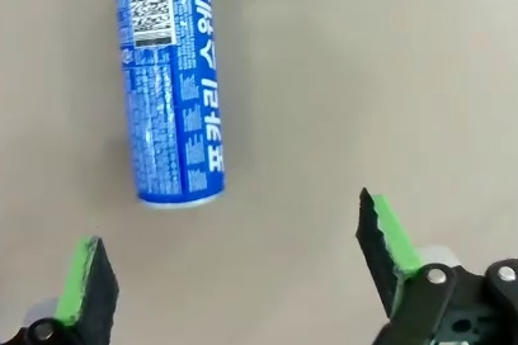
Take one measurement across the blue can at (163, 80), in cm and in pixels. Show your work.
Physical size ~ 5.0 cm
Endpoints: (124, 84), (216, 76)
Apparent size = sqrt((216 - 124)**2 + (84 - 76)**2) = 92 px
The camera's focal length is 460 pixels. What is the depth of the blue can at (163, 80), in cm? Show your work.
Distance = focal length * physical size / apparent size = 460 * 5.0 / 92 = 25.0 cm
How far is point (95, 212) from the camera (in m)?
0.292
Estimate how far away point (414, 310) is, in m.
0.089
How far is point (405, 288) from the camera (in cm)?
9.8
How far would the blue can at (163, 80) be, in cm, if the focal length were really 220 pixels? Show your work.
Distance = focal length * physical size / apparent size = 220 * 5.0 / 92 = 12.0 cm
